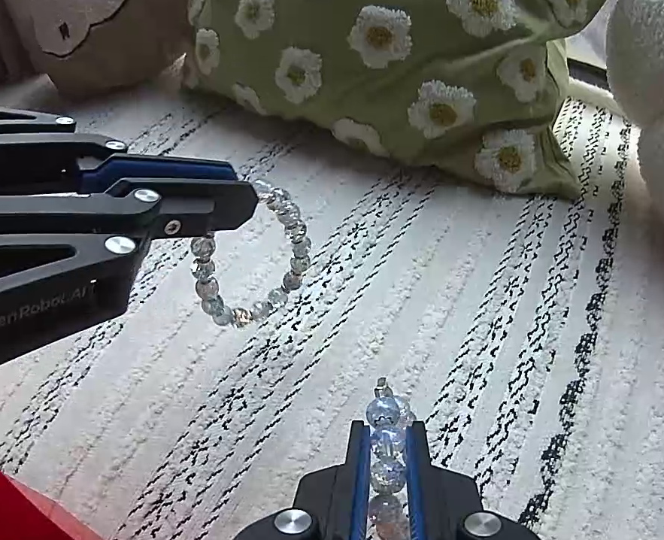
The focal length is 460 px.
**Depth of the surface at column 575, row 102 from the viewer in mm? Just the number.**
408

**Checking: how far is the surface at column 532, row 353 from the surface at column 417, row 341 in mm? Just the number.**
64

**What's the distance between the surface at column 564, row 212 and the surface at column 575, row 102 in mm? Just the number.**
187

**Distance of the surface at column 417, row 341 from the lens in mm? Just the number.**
244

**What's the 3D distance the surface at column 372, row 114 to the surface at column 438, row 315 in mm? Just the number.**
155

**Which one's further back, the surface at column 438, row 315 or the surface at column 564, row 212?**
surface at column 564, row 212

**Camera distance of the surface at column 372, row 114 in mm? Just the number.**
319

